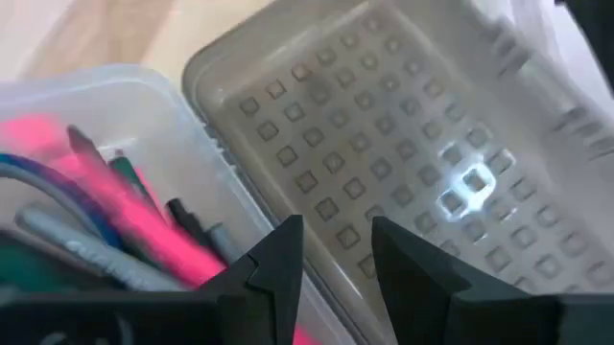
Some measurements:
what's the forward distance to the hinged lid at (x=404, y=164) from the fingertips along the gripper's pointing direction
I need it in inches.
2.9in
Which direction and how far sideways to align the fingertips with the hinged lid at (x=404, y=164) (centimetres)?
4.4cm to the right
